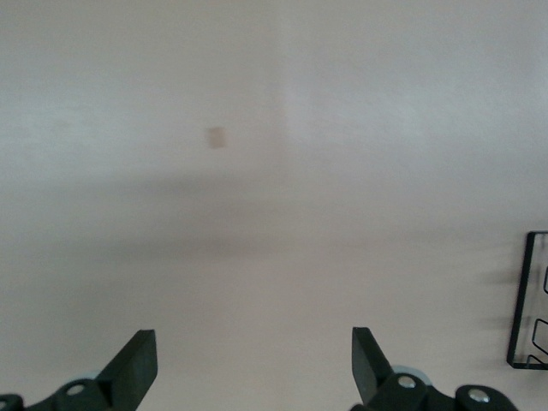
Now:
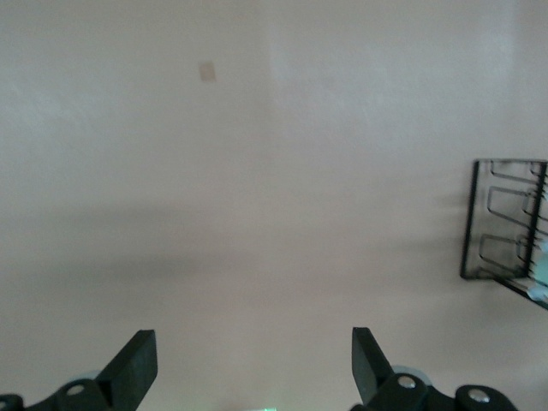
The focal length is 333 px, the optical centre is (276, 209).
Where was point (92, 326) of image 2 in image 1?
hidden
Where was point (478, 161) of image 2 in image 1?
[533, 233]
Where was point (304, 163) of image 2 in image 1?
[324, 234]
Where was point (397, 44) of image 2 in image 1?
[436, 101]
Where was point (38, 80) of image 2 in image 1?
[41, 148]
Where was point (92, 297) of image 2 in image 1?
[99, 366]
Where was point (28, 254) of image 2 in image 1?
[35, 322]
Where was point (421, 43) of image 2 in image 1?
[465, 99]
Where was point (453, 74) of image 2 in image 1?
[504, 134]
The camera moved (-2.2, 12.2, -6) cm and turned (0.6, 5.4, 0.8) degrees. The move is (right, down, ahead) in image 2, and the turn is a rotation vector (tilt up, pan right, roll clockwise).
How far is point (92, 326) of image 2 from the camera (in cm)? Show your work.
In image 1: hidden, so can't triangulate
Depth by eye ≈ 59.9 cm
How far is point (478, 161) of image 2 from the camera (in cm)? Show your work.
In image 1: (533, 233)
Lens distortion: small
Without the rotation = (533, 233) rotated by (-0.6, -5.4, -0.8) degrees = (487, 232)
Disparity in y = 232 - 161 = 71 px
Pixels from centre = 232 - 209 = 23 px
Depth = (focal length × move down - pixels from centre × move ahead) / disparity = (333 × 12.2 - 23 × (-6)) / 71 = (4062.6 - (-138)) / 71 = 4200.6 / 71 = 59.2 cm
